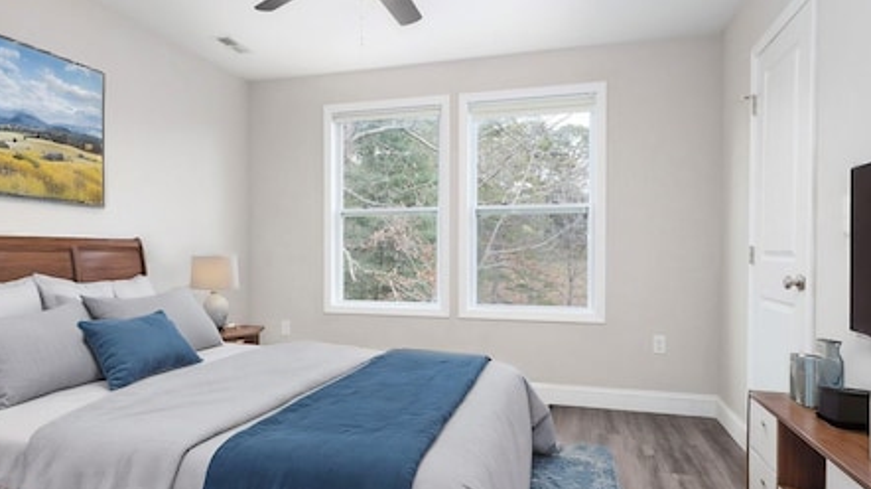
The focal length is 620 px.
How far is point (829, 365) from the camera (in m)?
2.209
